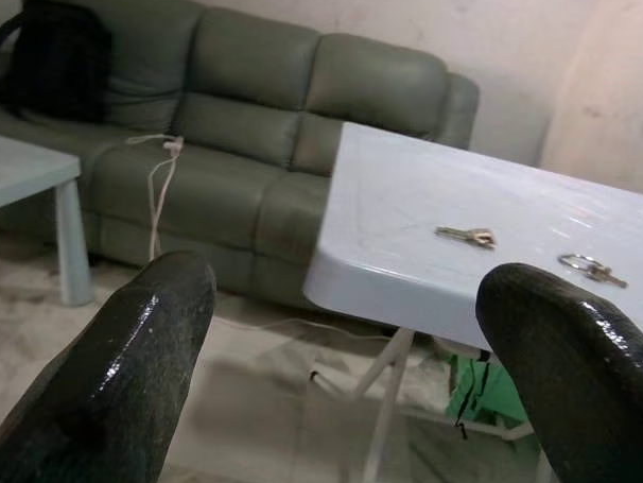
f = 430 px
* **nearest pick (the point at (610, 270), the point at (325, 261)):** The point at (325, 261).
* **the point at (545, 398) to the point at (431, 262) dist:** 11.7 inches.
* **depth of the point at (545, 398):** 3.1 inches.
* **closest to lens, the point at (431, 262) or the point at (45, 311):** The point at (431, 262).
